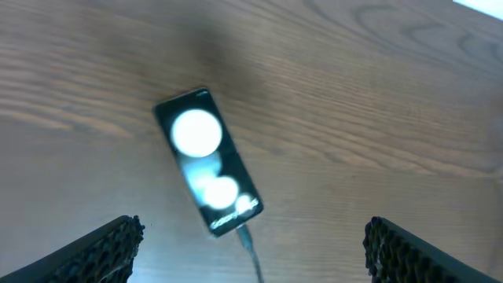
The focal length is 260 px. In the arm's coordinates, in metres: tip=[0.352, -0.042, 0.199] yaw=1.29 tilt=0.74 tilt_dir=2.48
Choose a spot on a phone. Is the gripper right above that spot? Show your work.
Phone: pixel (206, 161)
Spot straight below the gripper: (194, 209)
Error right in the picture: about 0.009 m
Error up in the picture: about 0.054 m
Picture right, in the arm's axes = (cos(yaw), sin(yaw)) = (cos(1.29), sin(1.29)) = (0.277, 0.961)
Picture up, in the arm's axes = (-sin(yaw), cos(yaw)) = (-0.961, 0.277)
Move = error right * picture right + error up * picture up = 0.009 * (0.277, 0.961) + 0.054 * (-0.961, 0.277) = (-0.049, 0.024) m
Goal = tip + move = (0.352, -0.042) + (-0.049, 0.024) = (0.303, -0.018) m
Distance to move = sqrt((-0.049)^2 + 0.024^2) = 0.055 m
Lined up (within 0.02 m)? 0.055 >= 0.02, so no
